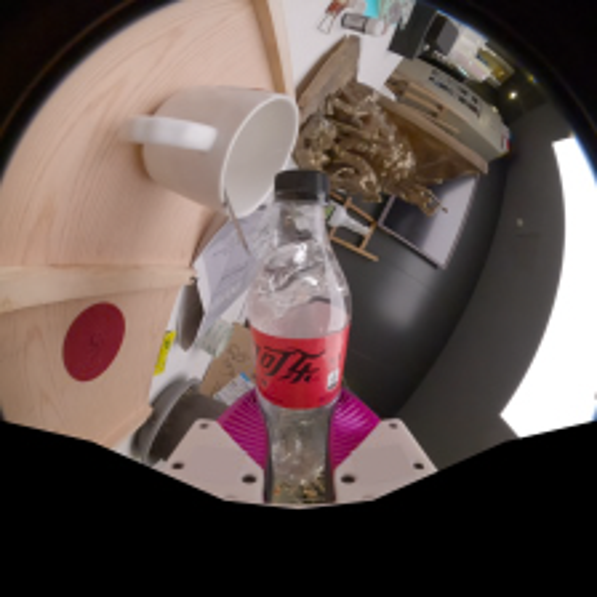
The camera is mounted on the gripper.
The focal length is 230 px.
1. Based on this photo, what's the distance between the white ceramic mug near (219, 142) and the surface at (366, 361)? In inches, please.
104.5 inches
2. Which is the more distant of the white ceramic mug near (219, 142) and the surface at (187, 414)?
the surface at (187, 414)
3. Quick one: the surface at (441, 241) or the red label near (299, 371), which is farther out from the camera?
the surface at (441, 241)
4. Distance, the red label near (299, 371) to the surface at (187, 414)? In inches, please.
15.7 inches
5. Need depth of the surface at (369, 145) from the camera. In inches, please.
13.4 inches
